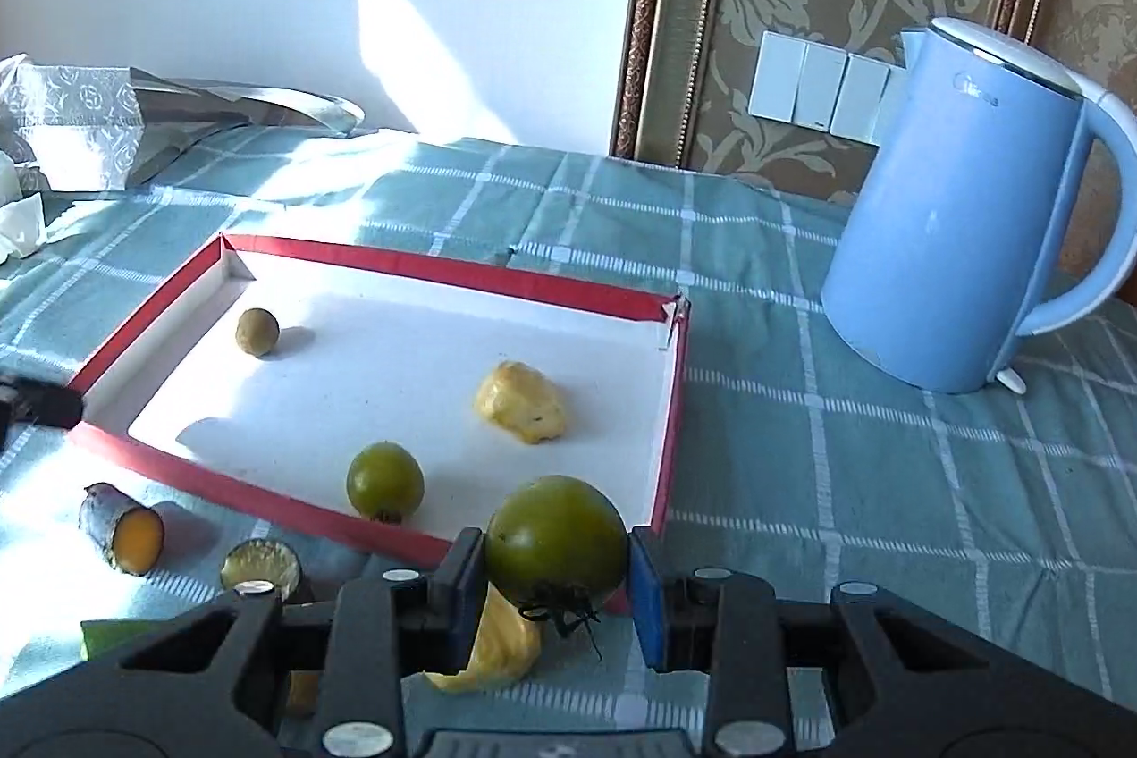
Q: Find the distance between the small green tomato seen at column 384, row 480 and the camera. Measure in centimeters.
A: 27.8 cm
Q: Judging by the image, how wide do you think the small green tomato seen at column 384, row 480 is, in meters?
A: 0.035 m
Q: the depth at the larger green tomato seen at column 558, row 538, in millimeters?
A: 130 mm
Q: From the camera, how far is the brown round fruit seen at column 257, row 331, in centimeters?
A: 35.7 cm
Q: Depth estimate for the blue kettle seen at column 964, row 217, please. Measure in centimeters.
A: 34.4 cm
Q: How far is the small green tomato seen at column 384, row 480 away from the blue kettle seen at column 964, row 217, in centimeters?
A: 35.7 cm
